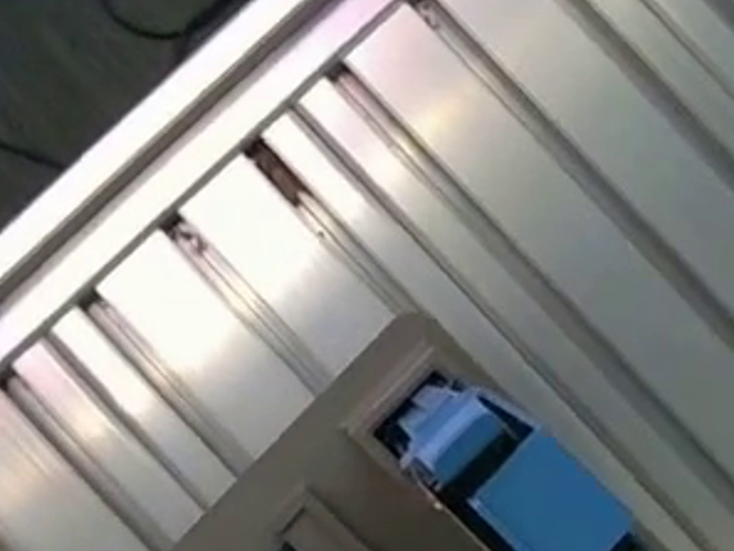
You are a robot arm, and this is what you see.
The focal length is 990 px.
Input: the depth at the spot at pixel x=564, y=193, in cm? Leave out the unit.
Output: 35.6
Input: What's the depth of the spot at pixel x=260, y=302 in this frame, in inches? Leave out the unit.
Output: 14.0
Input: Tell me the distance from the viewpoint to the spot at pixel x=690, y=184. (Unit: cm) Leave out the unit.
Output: 35.7
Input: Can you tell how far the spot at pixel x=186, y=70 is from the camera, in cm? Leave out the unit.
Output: 35.5
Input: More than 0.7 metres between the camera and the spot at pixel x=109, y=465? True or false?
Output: false
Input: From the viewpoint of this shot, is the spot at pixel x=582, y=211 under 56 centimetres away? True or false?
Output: true
